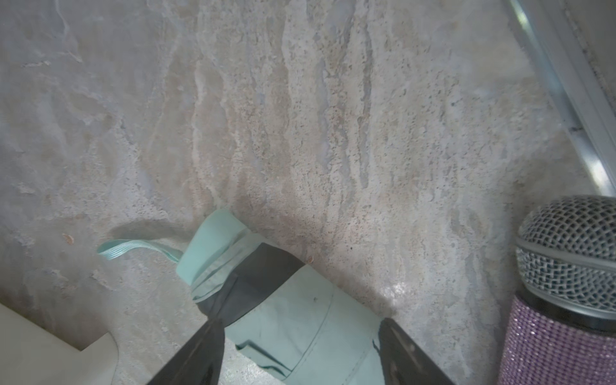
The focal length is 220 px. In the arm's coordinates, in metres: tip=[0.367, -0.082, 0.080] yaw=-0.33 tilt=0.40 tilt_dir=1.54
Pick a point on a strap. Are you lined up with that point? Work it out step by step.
Strap: at (112, 249)
Going straight down, the gripper lands at: (308, 286)
Gap right in the picture ≈ -0.150 m
Gap up in the picture ≈ 0.012 m
Picture right, in the arm's axes = (cos(yaw), sin(yaw)) = (cos(-0.33), sin(-0.33)) = (0.946, -0.324)
Picture up, in the arm's axes = (-sin(yaw), cos(yaw)) = (0.324, 0.946)
Move = gap right × picture right + gap up × picture up = -0.150 × (0.946, -0.324) + 0.012 × (0.324, 0.946) = (-0.138, 0.060) m
New position = tip + move = (0.367, -0.082) + (-0.138, 0.060) = (0.229, -0.022) m
Distance to move = √((-0.138)² + 0.060²) = 0.150 m
Lined up (within 0.02 m)? 0.150 ≥ 0.02, so no
